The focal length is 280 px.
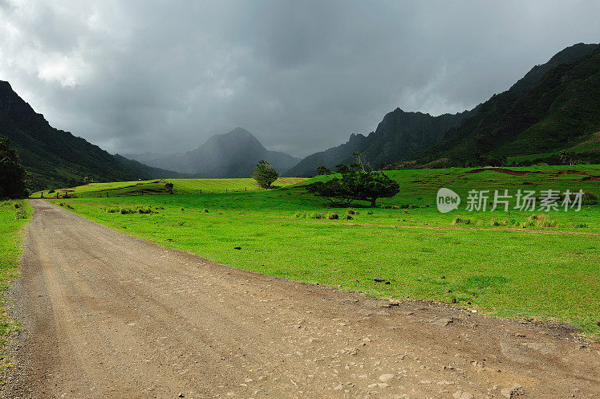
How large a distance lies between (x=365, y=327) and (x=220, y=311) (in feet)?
14.4

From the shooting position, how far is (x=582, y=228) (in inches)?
1028

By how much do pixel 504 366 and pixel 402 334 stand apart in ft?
6.90

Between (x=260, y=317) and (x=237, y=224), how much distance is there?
2839 centimetres

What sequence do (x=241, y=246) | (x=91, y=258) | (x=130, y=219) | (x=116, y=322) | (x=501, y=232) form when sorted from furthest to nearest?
(x=130, y=219) > (x=501, y=232) > (x=241, y=246) > (x=91, y=258) > (x=116, y=322)

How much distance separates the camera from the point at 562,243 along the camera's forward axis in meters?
18.5

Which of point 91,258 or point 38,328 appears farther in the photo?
point 91,258

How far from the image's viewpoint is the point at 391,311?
8.71 meters

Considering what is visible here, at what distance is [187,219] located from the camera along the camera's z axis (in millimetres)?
41232

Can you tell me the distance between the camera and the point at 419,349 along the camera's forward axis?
640 cm

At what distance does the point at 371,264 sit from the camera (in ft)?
48.0

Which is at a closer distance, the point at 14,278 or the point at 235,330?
the point at 235,330

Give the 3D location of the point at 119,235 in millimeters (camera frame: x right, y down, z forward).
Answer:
(-16167, 3284, 24926)

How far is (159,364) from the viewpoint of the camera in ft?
19.2

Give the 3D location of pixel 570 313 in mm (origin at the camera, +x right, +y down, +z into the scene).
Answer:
(7685, 3253, 8197)

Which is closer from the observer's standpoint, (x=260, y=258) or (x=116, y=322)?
(x=116, y=322)

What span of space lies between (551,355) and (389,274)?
684 centimetres

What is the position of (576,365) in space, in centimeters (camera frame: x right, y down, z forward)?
(544, 328, 568)

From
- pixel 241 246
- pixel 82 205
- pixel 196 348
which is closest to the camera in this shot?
pixel 196 348

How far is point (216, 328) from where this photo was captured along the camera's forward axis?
752 cm

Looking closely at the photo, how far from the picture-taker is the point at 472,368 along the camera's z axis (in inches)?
223

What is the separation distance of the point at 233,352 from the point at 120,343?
115 inches

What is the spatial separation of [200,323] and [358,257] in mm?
10445
